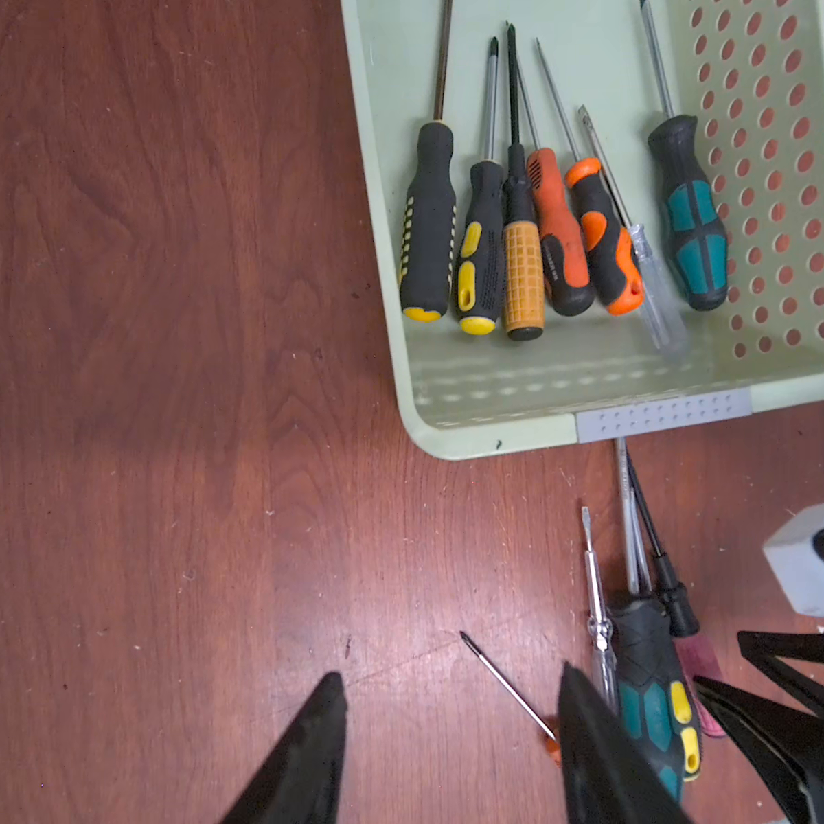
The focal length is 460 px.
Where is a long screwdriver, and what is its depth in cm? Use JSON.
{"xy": [432, 198], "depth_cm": 22.9}
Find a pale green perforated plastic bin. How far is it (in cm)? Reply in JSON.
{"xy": [491, 396], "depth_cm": 25.2}
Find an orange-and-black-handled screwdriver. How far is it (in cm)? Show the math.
Location: (569, 287)
Edge pixels: (520, 67), (575, 315)
Apparent span = sqrt((575 - 520)^2 + (315 - 67)^2) = 254 px
Real span ≈ 13.6 cm
Depth = focal length * real span / apparent span = 460 * 13.6 / 254 = 24.6 cm
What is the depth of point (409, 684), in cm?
24.0
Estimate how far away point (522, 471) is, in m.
0.26
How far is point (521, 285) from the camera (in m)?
0.24
